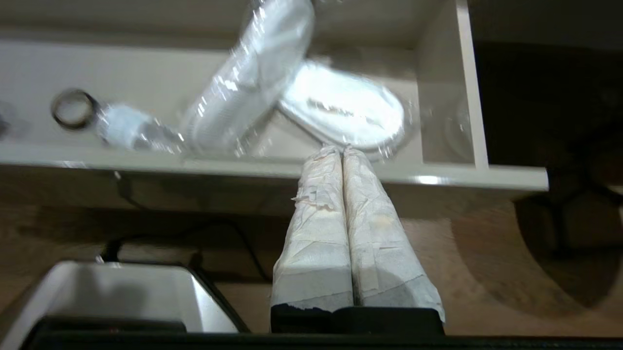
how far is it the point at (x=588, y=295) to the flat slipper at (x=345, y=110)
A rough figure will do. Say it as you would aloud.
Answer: Ninety-three centimetres
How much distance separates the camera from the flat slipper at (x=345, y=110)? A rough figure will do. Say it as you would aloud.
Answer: Forty-seven centimetres
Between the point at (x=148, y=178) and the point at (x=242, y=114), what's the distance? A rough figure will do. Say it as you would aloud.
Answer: Eighteen centimetres
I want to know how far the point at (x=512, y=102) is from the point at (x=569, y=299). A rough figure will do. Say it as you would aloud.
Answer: Sixty centimetres
